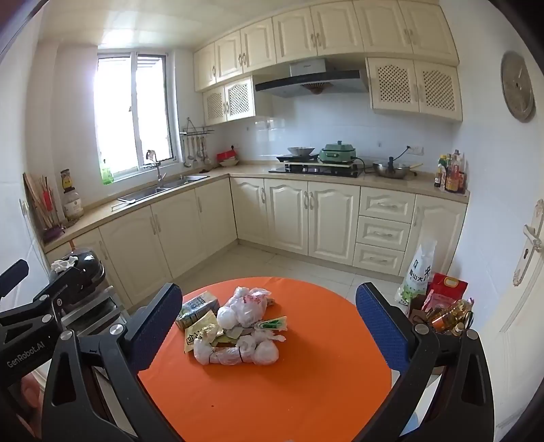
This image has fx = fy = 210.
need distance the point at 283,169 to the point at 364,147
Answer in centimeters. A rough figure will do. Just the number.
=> 80
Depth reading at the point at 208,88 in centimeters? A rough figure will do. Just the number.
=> 196
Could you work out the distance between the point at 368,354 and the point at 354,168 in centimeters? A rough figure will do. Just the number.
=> 153
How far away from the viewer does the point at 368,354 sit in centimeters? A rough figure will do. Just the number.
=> 33
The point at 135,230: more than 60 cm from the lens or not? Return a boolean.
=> True
